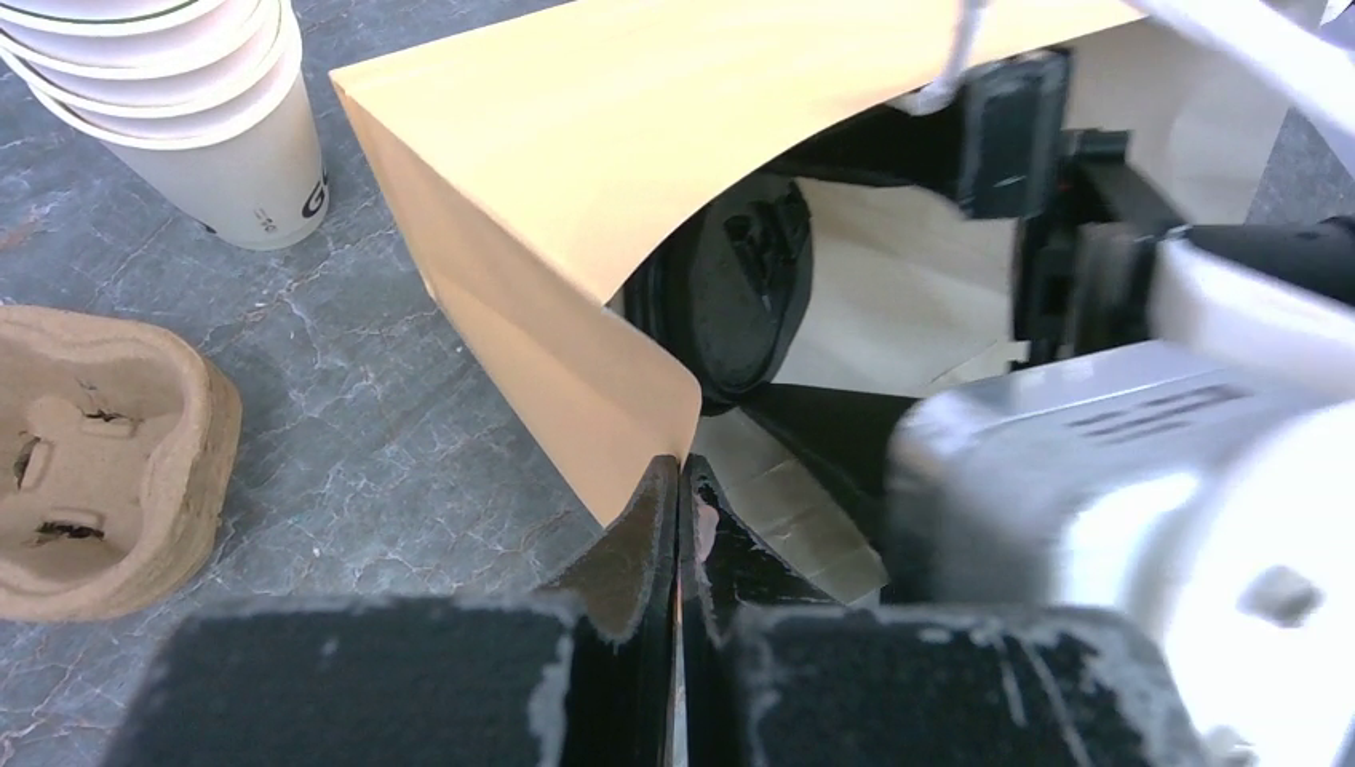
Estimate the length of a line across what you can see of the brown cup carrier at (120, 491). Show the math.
True span ≈ 10.5 cm
Opposite edges: (120, 320), (120, 614)
Apparent span = 614 - 320 = 294 px
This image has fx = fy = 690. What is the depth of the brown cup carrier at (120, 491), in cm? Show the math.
Distance = focal length × true span / apparent span = 690 × 10.5 / 294 = 24.6 cm
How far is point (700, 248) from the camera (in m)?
0.19
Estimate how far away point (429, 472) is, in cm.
33.5
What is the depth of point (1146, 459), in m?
0.06
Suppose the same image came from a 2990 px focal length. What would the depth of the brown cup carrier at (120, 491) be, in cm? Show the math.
Distance = focal length × true span / apparent span = 2990 × 10.5 / 294 = 106.8 cm
